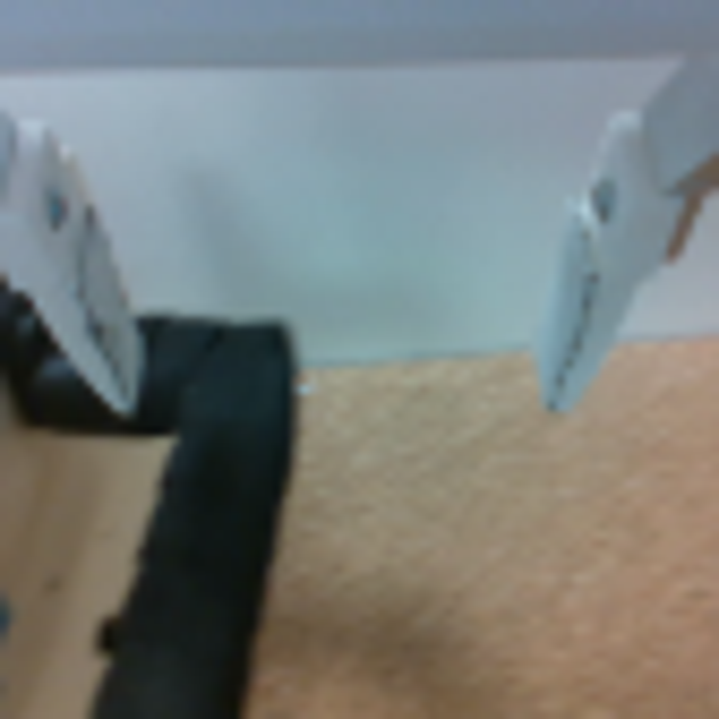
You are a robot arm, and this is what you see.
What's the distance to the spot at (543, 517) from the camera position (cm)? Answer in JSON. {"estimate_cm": 35.8}
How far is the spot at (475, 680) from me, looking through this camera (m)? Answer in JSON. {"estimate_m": 0.312}
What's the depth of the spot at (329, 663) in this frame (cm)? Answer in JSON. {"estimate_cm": 32.3}
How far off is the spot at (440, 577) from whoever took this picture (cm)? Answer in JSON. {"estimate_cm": 34.4}
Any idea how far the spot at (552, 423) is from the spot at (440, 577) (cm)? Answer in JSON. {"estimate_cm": 8.9}
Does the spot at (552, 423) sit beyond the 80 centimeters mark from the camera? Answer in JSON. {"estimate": false}
